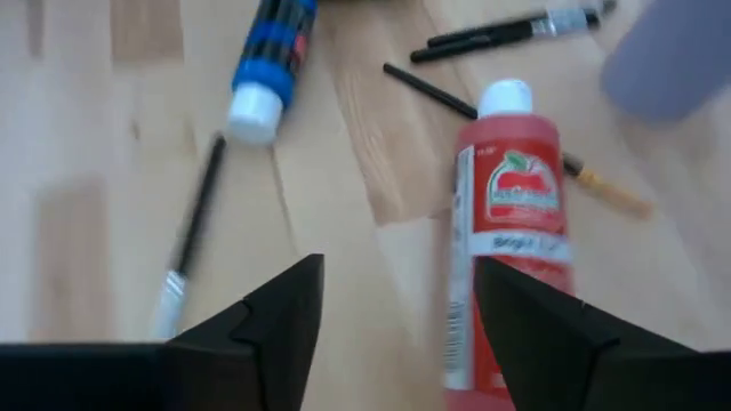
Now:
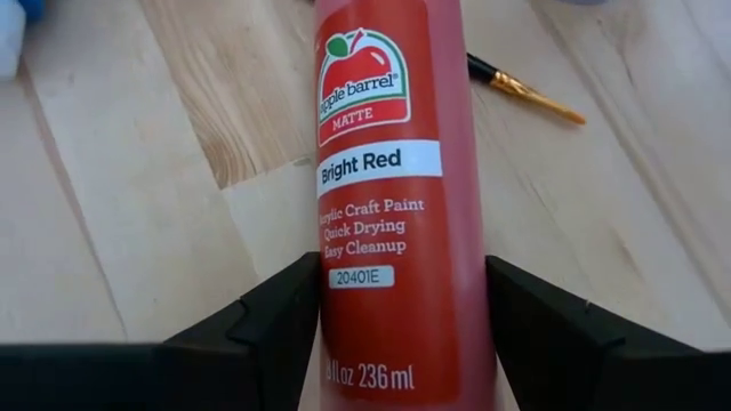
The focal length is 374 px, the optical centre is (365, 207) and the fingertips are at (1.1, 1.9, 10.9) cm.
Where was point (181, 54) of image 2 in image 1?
[360, 136]
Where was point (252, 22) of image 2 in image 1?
[408, 120]
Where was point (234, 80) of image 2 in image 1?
[394, 157]
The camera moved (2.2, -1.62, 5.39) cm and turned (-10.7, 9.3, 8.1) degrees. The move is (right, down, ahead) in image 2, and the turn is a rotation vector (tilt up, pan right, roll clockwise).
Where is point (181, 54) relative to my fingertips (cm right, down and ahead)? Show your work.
Match in image 1: (360, 136)
Lens distortion: small
With the camera's turn undone = (360, 136) rotated by (10.7, -9.3, -8.1) degrees = (281, 64)
Parallax in x = 281 - 181 = 100 px
Pixels from centre = 281 - 365 = -84 px
Depth = (focal length * move right - pixels from centre * move ahead) / parallax = (374 * 2.2 - (-84) * 5.39) / 100 = (822.8 - (-452.76)) / 100 = 1275.56 / 100 = 12.8 cm
Right of the camera = (x - centre x) * depth / focal length = (181 - 365) * 12.8 / 374 = -6.3 cm
Down from the camera = (y - centre y) * depth / focal length = (54 - 207) * 12.8 / 374 = -5.2 cm
Offset = (right, down, depth) - fingertips = (-6.3, -5.2, 12.8) - (1.1, 1.9, 10.9) = (-7.4, -7.1, 1.9) cm
Would the fingertips close on that exact spot? no
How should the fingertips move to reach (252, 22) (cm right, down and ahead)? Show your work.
Match in image 1: (408, 120)
Lens distortion: small
With the camera's turn undone = (408, 120) rotated by (10.7, -9.3, -8.1) degrees = (329, 41)
Parallax in x = 329 - 252 = 77 px
Pixels from centre = 329 - 365 = -36 px
Depth = (focal length * move right - pixels from centre * move ahead) / parallax = (374 * 2.2 - (-36) * 5.39) / 77 = (822.8 - (-194.04)) / 77 = 1016.84 / 77 = 13.2 cm
Right of the camera = (x - centre x) * depth / focal length = (252 - 365) * 13.2 / 374 = -4.0 cm
Down from the camera = (y - centre y) * depth / focal length = (22 - 207) * 13.2 / 374 = -6.5 cm
Offset = (right, down, depth) - fingertips = (-4.0, -6.5, 13.2) - (1.1, 1.9, 10.9) = (-5.1, -8.4, 2.3) cm
Would the fingertips close on that exact spot? no
